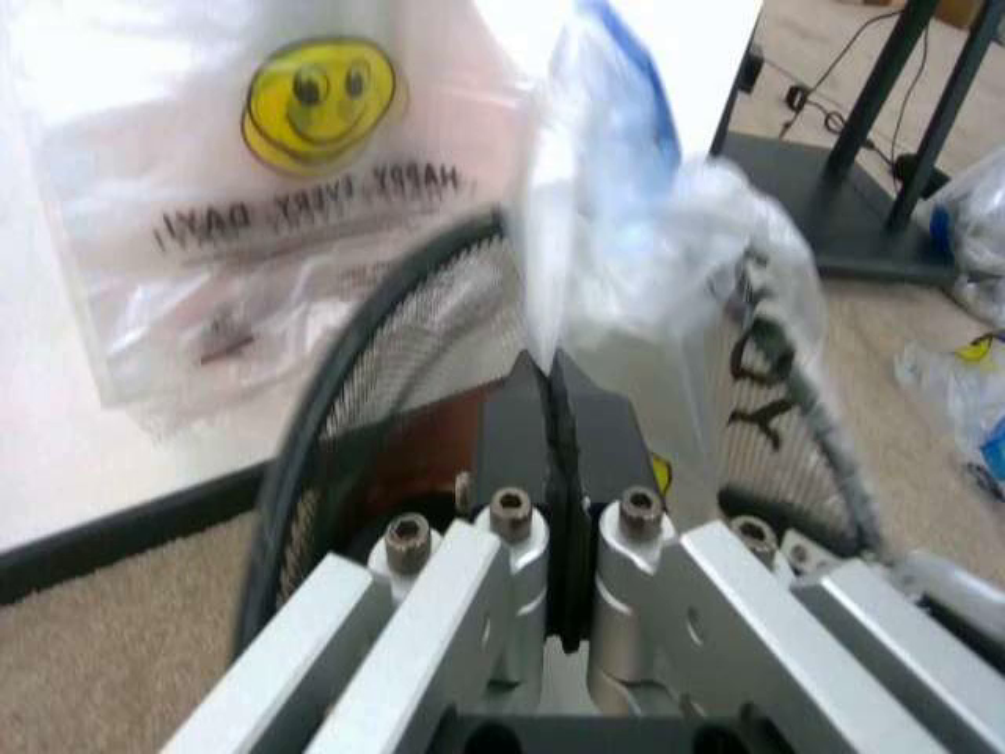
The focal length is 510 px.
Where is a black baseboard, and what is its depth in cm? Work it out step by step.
Location: (71, 553)
Edges: (124, 510), (140, 551)
Size in the image = √((140 - 124)² + (551 - 510)²) = 44 px
Real size ≈ 4.1 cm
Distance = focal length · real size / size in the image = 510 · 4.1 / 44 = 47.5 cm
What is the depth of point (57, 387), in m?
0.396
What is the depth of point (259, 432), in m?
0.524
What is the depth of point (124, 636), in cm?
47.5
